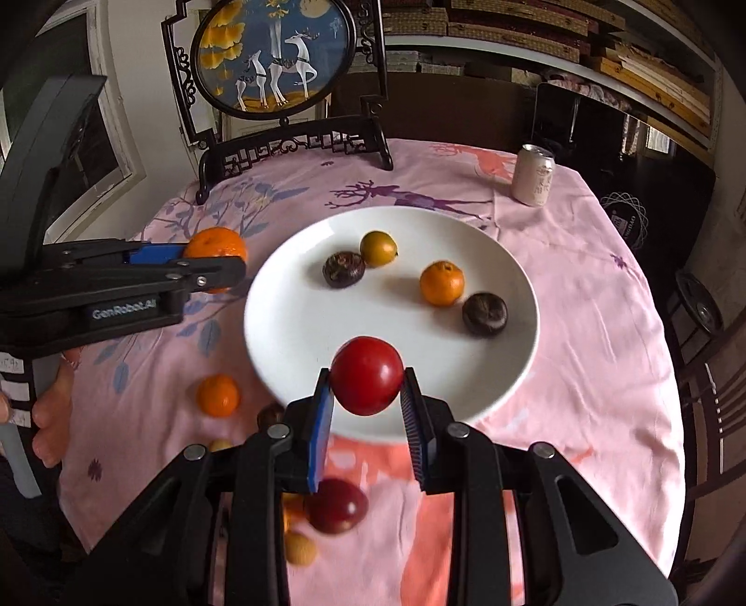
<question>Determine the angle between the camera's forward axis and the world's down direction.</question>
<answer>41°</answer>
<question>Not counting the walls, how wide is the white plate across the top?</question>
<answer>24.3 cm</answer>
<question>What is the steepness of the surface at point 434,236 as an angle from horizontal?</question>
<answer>32°</answer>
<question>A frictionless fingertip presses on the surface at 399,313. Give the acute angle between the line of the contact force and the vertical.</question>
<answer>0°</answer>
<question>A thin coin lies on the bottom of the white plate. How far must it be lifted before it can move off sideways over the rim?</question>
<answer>2.8 cm</answer>
